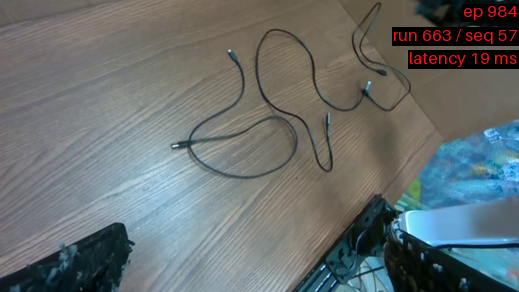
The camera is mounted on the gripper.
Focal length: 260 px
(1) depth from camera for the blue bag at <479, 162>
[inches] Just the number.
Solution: 34.6
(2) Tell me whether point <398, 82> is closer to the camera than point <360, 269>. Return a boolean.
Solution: False
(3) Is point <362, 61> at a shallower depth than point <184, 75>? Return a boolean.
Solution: False
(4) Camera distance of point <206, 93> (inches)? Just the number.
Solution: 24.0
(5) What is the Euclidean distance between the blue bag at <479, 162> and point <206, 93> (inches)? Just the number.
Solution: 36.2
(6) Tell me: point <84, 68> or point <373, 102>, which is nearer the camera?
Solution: point <84, 68>
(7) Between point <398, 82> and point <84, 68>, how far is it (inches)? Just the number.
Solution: 36.0
